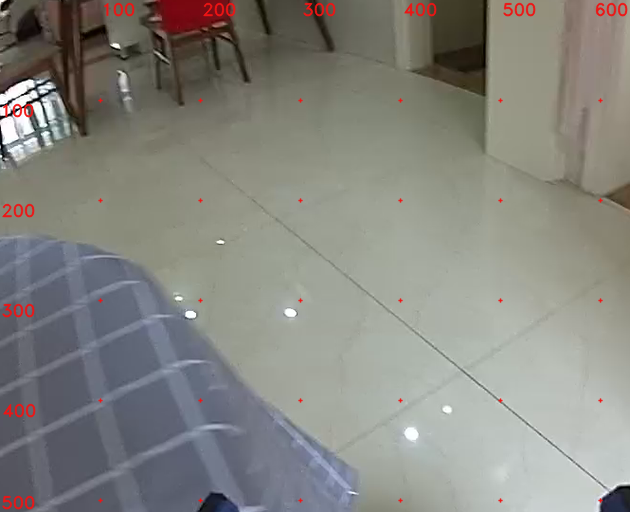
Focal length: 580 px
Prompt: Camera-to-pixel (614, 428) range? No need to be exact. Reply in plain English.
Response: Around 1.0 metres.

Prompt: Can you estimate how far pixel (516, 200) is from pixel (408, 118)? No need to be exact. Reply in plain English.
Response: The distance is about 0.7 metres.

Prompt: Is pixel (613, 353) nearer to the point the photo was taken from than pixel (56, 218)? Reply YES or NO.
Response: YES.

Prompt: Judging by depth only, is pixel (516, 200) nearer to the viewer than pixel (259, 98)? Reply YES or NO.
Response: YES.

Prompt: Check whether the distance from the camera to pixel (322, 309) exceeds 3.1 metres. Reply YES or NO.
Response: NO.

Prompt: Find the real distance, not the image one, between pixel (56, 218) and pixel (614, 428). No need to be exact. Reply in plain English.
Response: Around 1.9 metres.

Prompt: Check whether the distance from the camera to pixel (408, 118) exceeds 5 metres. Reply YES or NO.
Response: NO.

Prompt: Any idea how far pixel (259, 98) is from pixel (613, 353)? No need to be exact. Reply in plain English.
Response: Best guess: 2.0 metres.

